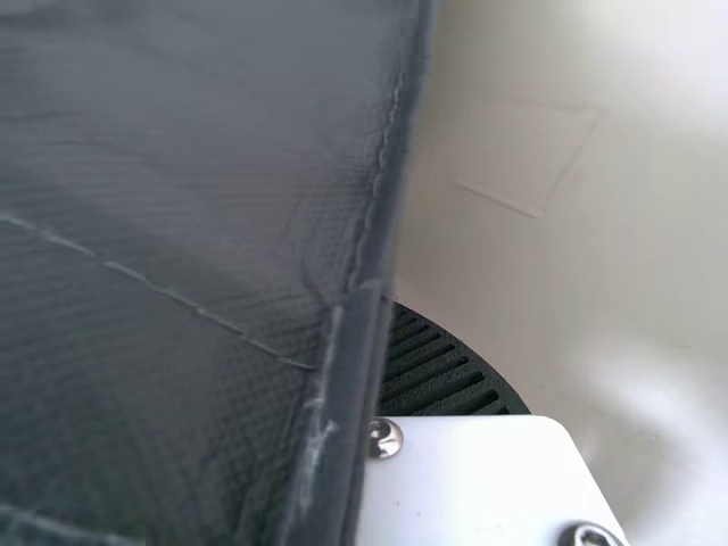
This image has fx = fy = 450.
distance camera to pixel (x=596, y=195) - 7.2 in
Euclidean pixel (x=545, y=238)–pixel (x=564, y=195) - 0.8 in
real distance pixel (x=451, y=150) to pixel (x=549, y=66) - 2.5 in
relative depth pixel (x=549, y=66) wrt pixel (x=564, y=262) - 1.5 in
